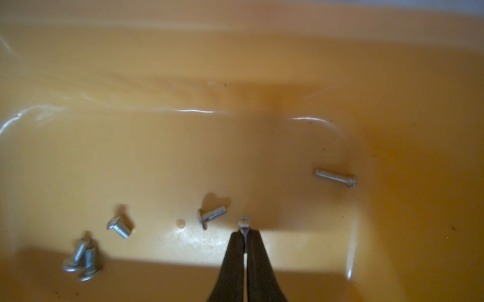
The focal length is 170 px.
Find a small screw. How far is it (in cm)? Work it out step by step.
Location: (115, 223)
Edges: (109, 220), (131, 231)
Apparent span = √((131 − 109)² + (231 − 220)²) = 25 px
Physical span ≈ 1.5 cm
Depth = focal length × physical span ÷ apparent span = 170 × 1.5 ÷ 25 = 10.2 cm
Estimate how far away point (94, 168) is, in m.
0.102
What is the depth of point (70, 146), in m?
0.100
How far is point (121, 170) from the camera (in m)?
0.102
